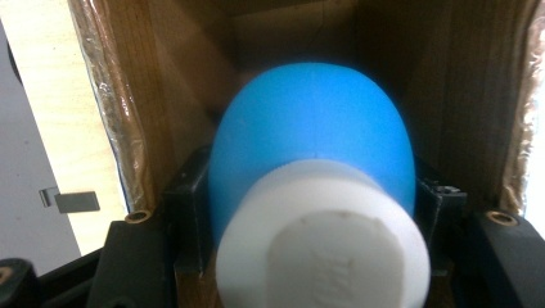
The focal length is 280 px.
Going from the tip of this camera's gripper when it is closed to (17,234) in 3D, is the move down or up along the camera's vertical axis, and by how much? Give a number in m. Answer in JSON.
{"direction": "down", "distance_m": 0.285}

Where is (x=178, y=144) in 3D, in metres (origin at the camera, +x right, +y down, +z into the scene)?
(-0.028, -0.003, 0.085)

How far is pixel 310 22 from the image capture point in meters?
0.208

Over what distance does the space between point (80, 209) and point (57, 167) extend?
0.047 m

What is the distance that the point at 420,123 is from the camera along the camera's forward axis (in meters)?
0.110

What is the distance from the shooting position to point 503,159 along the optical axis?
6.8 cm

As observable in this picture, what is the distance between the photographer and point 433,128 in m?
0.098

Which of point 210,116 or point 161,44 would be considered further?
point 210,116

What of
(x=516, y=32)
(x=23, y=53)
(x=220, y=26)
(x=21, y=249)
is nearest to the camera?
(x=516, y=32)

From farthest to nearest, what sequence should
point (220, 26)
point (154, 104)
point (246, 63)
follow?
point (246, 63)
point (220, 26)
point (154, 104)

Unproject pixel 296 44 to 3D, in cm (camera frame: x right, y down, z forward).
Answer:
(1.9, -8.4, 21.3)

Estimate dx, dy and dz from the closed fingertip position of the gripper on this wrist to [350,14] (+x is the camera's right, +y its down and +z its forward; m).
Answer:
(0.047, -0.109, 0.091)

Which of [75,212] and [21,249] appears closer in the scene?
[75,212]

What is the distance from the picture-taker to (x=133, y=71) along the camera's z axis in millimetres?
74

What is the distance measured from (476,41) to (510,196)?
0.140ft

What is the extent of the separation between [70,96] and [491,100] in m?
0.299

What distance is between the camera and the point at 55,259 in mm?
1013

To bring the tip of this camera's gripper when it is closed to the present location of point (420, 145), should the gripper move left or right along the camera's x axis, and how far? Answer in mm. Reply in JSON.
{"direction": "right", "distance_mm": 49}

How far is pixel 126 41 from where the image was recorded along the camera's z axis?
72 millimetres

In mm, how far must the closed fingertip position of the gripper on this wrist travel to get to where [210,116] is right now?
49

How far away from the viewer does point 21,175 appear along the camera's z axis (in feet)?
3.066

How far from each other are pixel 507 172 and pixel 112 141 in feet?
0.318

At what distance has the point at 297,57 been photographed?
0.215 metres

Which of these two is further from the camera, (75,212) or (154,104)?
(75,212)

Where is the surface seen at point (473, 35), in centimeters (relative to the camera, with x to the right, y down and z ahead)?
(5.6, -3.3, 7.6)

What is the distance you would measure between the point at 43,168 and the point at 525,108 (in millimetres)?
1191

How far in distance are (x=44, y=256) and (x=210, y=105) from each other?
1.254 meters
